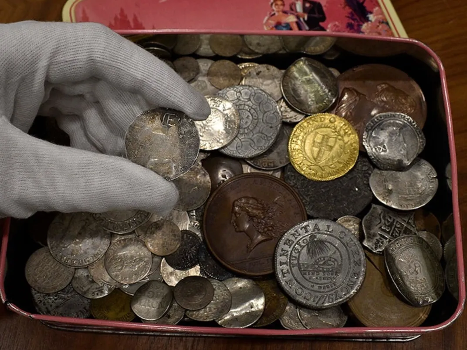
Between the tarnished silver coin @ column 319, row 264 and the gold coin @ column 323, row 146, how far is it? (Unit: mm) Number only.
54

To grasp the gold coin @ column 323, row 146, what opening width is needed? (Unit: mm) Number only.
32

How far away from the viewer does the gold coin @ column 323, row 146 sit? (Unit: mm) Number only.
328

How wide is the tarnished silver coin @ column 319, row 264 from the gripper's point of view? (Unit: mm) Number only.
40

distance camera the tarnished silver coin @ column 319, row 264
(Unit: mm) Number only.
312

